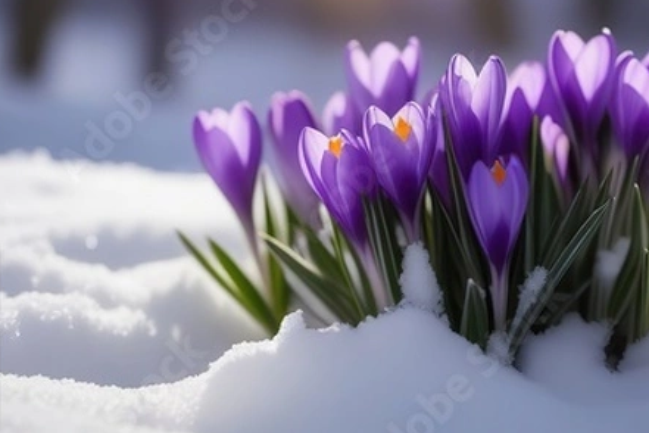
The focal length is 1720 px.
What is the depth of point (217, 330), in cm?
90.1
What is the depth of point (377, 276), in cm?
79.3
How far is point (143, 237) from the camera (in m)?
1.08
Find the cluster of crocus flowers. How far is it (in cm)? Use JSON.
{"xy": [498, 190], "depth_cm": 74.4}
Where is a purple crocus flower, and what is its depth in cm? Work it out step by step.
Position in the image: (498, 221)
Edges: (498, 159), (499, 329)
Apparent size = √((499 - 498)² + (329 - 159)²) = 170 px
Real size ≈ 7.4 cm
Distance from the camera = focal length × real size / apparent size = 1720 × 7.4 / 170 = 74.9 cm
